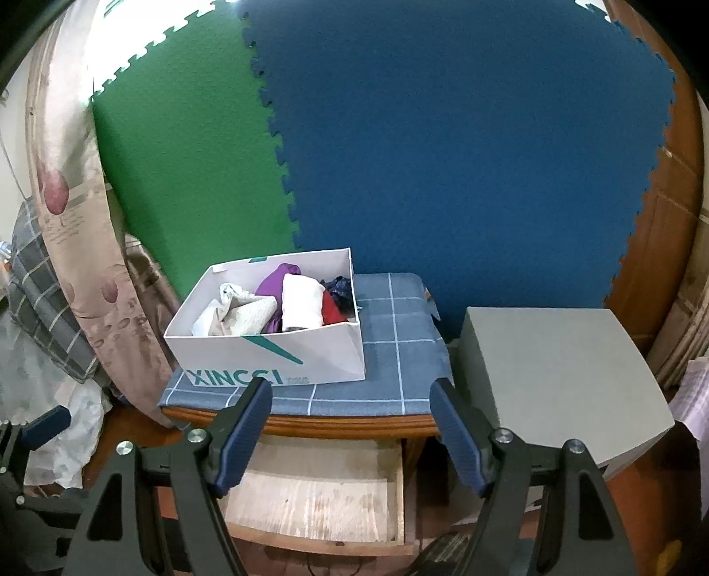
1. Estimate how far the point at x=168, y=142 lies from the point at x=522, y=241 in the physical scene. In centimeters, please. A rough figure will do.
95 cm
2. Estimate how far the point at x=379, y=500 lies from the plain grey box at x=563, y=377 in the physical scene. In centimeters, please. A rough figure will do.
42 cm
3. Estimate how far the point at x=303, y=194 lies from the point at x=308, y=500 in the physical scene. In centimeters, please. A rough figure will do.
66 cm
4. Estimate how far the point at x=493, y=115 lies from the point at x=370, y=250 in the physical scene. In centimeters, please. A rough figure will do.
43 cm
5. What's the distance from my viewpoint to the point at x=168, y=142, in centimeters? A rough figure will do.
51 cm
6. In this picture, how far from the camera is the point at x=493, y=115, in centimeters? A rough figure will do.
40 cm
